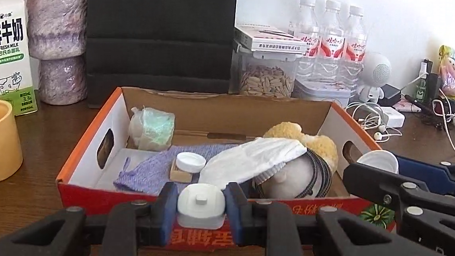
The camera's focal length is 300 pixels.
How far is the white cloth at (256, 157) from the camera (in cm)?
29.4
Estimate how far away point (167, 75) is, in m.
0.514
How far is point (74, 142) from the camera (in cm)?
41.2
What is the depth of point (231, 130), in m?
0.452
